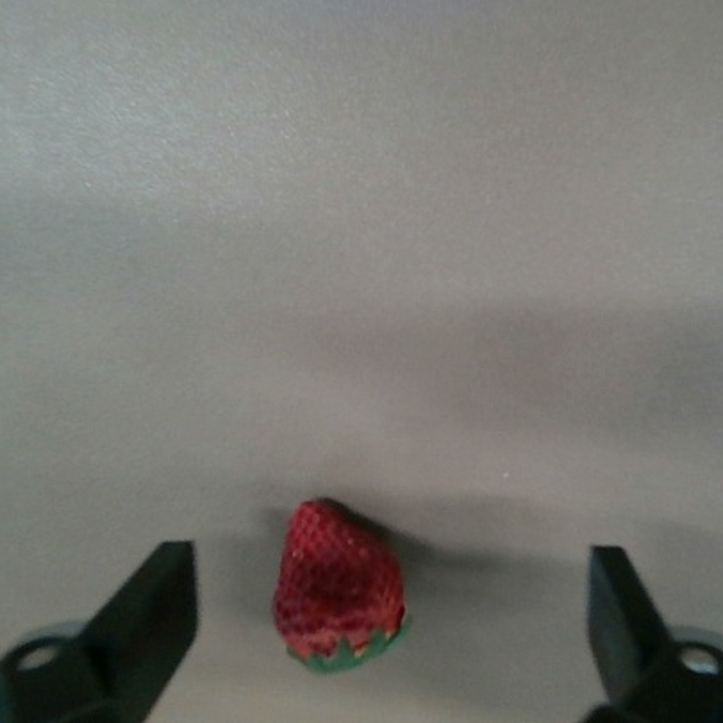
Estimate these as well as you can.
What depth does the camera see the red strawberry at? Use a full sentence.
The red strawberry sits 15.8cm from the camera.
left or right of the gripper, the red strawberry? Use a full sentence.
To line up with the red strawberry, the gripper must shift left.
How much up-down offset separates the red strawberry from the TCP's approach line in the tool frame? Use a full sentence.
In gripper coordinates, the vertical delta from the gripper's pointing axis to the red strawberry is 0.5cm down.
